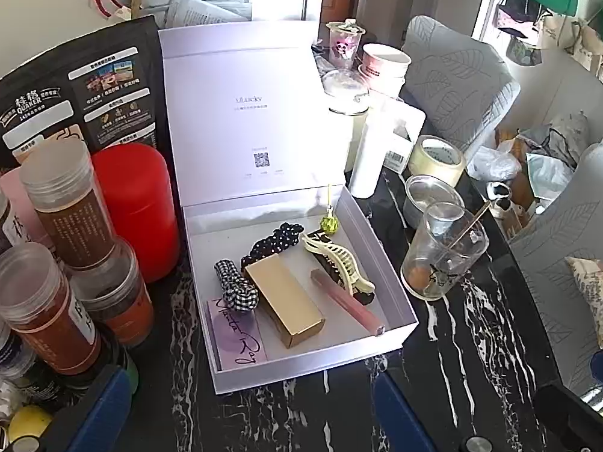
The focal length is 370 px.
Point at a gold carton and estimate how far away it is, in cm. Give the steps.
Location: (285, 301)
Edge pixels: (263, 258), (307, 337)
Size in pixels = √((307 - 263)² + (337 - 258)²) = 90 px
Actual size ≈ 10.5 cm
Distance from the camera = focal length × actual size / size in pixels = 370 × 10.5 / 90 = 43.2 cm
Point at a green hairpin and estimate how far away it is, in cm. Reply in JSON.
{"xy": [346, 264], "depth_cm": 43.0}
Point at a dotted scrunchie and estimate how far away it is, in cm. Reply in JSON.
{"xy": [278, 240], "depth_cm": 46.6}
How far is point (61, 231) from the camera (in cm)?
27.1
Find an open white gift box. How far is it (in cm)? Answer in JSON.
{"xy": [377, 258], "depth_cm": 43.3}
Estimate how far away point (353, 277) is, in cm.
41.7
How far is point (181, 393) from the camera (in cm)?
37.5
